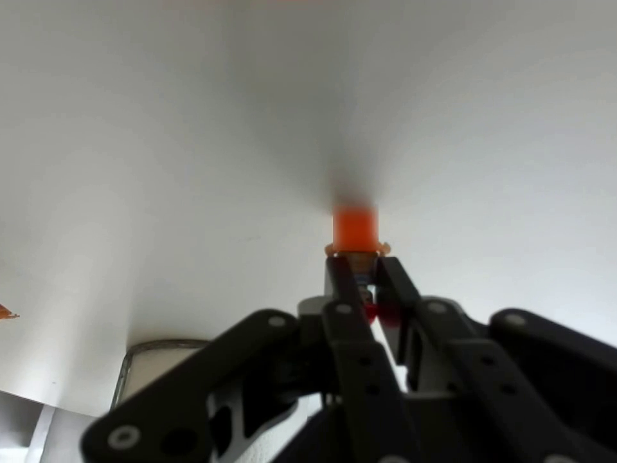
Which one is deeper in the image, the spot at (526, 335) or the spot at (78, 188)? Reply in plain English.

The spot at (78, 188).

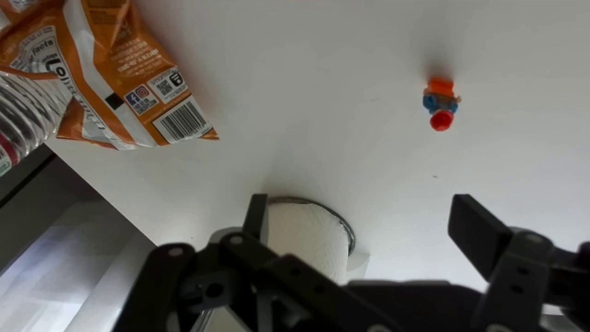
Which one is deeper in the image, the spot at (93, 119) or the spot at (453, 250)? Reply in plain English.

The spot at (453, 250).

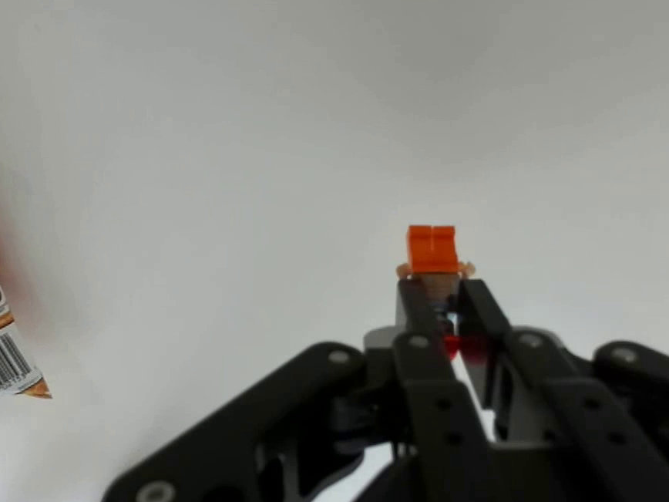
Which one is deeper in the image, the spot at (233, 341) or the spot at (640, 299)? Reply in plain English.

The spot at (233, 341).

